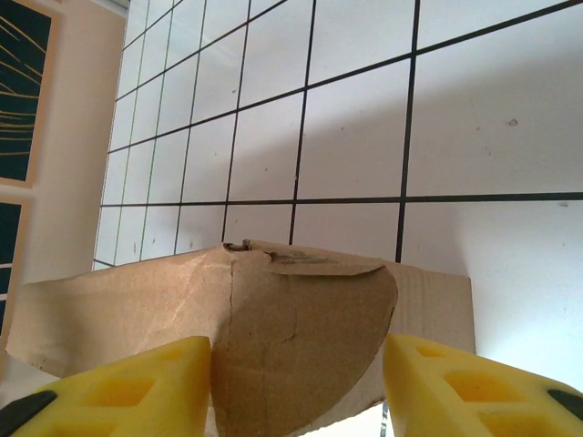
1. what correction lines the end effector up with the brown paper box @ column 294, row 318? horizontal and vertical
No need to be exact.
1 millimeter left, 18 millimeters up
